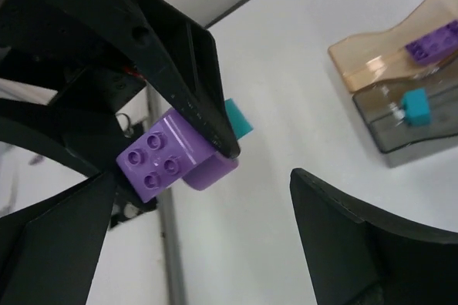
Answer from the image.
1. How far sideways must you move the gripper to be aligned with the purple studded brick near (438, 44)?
Right by 273 mm.
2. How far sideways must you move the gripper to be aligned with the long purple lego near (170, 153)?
Left by 18 mm.
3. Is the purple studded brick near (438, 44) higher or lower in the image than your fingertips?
Higher.
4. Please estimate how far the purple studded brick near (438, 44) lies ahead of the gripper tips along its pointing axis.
About 230 mm.
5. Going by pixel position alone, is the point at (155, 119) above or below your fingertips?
Above.
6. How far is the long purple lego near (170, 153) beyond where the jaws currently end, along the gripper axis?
About 19 mm.
